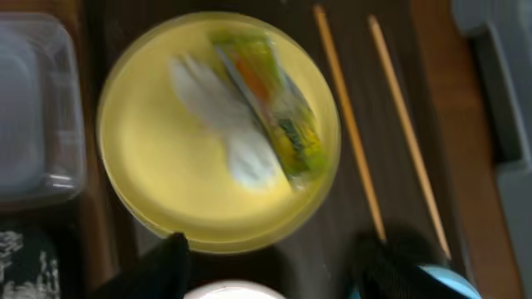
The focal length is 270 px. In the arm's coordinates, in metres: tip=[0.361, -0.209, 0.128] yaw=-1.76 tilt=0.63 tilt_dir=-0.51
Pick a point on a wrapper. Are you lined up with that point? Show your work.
Wrapper: pixel (270, 105)
Spot straight below the gripper: (230, 211)
Offset right in the picture ≈ 0.027 m
Offset up in the picture ≈ 0.086 m
Picture right, in the arm's axes = (cos(yaw), sin(yaw)) = (cos(-1.76), sin(-1.76)) = (-0.188, -0.982)
Picture up, in the arm's axes = (-sin(yaw), cos(yaw)) = (0.982, -0.188)
Move = offset right * picture right + offset up * picture up = 0.027 * (-0.188, -0.982) + 0.086 * (0.982, -0.188) = (0.079, -0.043) m
Goal = tip + move = (0.361, -0.209) + (0.079, -0.043) = (0.440, -0.252) m
Distance to move = sqrt(0.079^2 + (-0.043)^2) = 0.090 m
Lined up (within 0.02 m)? 0.090 >= 0.02, so no
